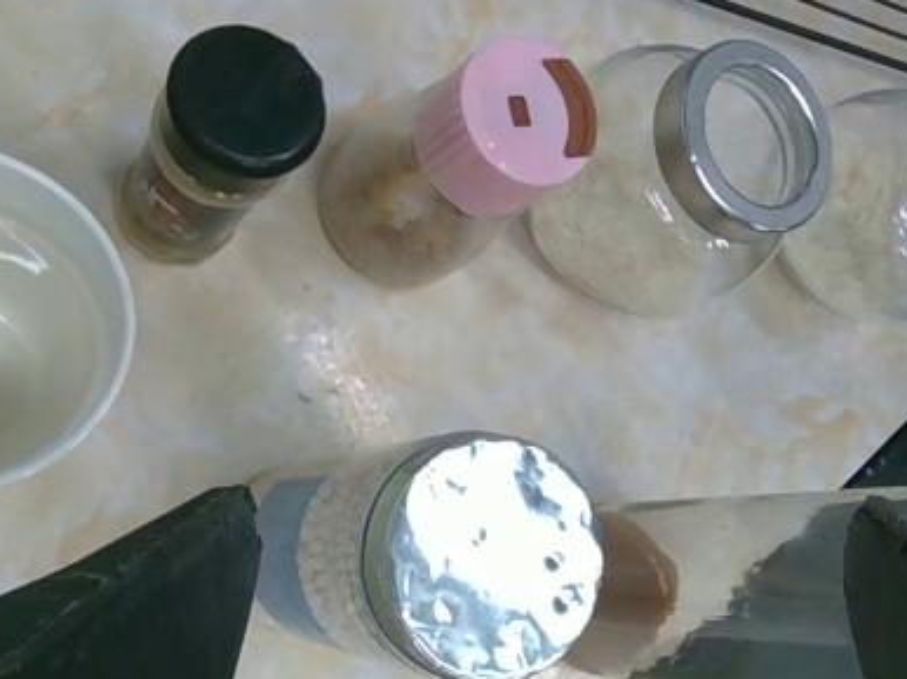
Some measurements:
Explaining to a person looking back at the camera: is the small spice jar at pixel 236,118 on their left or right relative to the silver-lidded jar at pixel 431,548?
Right
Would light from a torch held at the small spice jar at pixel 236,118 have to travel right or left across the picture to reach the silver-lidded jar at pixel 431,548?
Right
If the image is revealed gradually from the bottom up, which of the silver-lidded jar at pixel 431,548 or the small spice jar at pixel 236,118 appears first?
The silver-lidded jar
